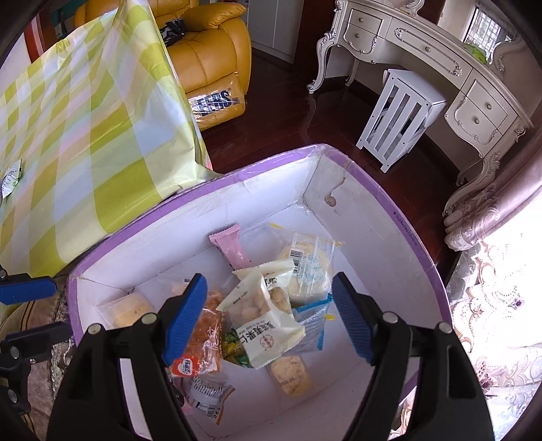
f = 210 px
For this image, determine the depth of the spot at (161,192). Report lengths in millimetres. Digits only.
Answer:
144
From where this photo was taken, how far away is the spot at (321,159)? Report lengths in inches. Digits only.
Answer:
8
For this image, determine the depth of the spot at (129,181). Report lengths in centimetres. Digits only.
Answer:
14
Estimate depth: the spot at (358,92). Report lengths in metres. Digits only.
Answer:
1.33
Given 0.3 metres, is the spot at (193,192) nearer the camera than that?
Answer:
Yes.
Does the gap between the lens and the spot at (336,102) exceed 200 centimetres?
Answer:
No.
